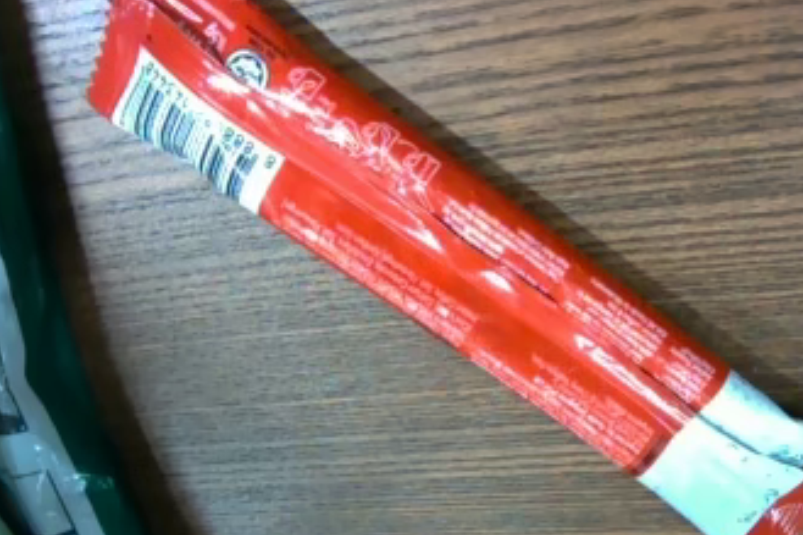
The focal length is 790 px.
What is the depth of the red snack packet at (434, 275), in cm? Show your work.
Actual size ≈ 15.3 cm
Edge pixels: (105, 42), (799, 533)
Size in pixels = √((799 − 105)² + (533 − 42)²) = 850 px
Depth = focal length × actual size ÷ size in pixels = 790 × 15.3 ÷ 850 = 14.2 cm
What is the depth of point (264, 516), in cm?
17.6
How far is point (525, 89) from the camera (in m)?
0.14
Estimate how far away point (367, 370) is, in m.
0.16
